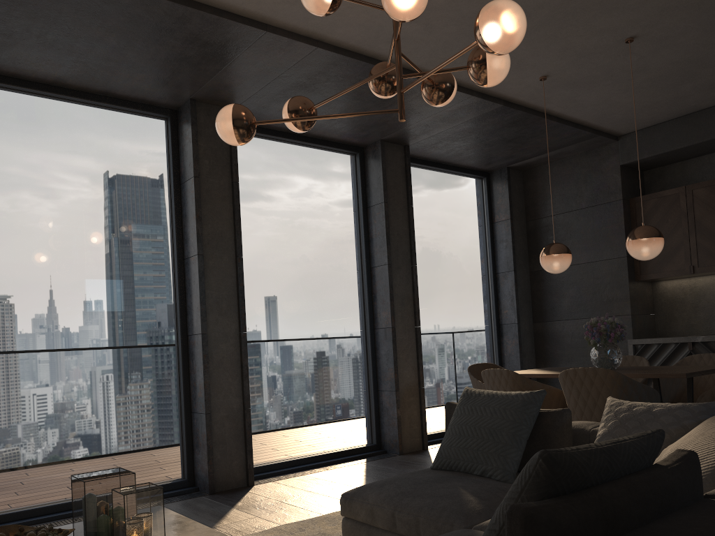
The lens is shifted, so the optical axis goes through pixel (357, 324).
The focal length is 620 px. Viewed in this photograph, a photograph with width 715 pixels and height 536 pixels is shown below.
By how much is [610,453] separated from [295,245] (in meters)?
4.36

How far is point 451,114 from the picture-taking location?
5.37 meters

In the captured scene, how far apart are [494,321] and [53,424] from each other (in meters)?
4.78

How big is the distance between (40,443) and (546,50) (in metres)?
4.45

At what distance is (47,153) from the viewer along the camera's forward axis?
4.33 meters

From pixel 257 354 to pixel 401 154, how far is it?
2.47 meters

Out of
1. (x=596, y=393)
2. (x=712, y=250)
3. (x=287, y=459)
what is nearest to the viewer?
(x=596, y=393)

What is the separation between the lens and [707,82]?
16.7 ft

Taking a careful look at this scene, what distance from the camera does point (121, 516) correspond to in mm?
2303

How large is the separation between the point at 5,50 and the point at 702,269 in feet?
19.6

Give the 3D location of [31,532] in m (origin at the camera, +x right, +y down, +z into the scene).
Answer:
(-1.28, 0.82, 2.42)

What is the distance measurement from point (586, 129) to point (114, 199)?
4.39 m

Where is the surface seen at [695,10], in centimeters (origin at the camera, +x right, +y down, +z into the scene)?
(216, -201, 393)

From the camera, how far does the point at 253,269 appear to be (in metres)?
5.29

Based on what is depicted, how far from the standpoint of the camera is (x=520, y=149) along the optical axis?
648 cm

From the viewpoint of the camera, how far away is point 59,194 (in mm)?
4363

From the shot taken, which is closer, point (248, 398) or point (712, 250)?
point (248, 398)

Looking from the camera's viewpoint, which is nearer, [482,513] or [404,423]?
[482,513]

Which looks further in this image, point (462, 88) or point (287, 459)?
point (287, 459)

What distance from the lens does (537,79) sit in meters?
4.86

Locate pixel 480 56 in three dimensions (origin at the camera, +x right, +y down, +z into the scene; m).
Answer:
(0.54, -1.16, 2.68)

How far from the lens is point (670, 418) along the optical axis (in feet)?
8.23

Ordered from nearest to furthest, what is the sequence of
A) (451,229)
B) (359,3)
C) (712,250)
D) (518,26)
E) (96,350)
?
(518,26) → (359,3) → (96,350) → (712,250) → (451,229)
